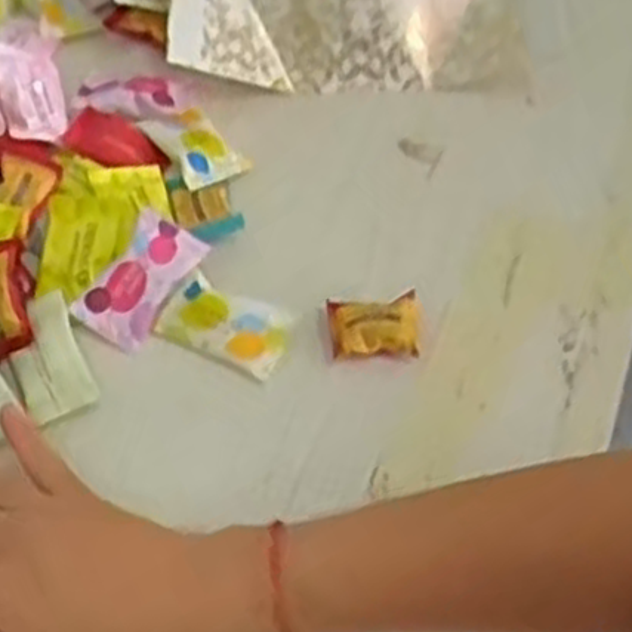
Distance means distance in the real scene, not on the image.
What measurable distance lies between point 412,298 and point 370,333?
2.7cm

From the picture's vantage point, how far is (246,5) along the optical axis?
61.5cm

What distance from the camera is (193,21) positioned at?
601mm

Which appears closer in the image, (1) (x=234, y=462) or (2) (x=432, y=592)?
(2) (x=432, y=592)

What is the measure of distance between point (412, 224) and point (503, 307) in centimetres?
6.9

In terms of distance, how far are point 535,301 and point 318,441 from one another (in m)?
0.130

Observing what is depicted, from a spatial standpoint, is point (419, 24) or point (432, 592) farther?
point (419, 24)

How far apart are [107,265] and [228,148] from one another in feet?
0.335

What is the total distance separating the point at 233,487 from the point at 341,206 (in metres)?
0.176

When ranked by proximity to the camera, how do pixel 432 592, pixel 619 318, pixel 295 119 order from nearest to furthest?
pixel 432 592, pixel 619 318, pixel 295 119

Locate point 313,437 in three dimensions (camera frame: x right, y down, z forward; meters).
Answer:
(-0.001, 0.055, 0.483)

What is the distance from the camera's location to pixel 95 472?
0.466 m

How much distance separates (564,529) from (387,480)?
0.410ft

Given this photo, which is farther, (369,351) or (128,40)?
(128,40)

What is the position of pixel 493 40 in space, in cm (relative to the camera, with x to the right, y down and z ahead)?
(9.8, -15.0, 60.5)

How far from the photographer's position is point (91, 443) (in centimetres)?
47.6

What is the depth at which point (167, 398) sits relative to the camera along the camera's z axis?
48.7 cm

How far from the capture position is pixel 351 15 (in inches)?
23.60

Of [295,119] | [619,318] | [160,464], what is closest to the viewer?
[160,464]

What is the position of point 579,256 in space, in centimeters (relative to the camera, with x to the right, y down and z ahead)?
(13.1, -2.9, 53.5)

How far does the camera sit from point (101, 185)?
1.821 feet

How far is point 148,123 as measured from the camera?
1.928 ft

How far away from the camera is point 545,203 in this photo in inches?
22.20
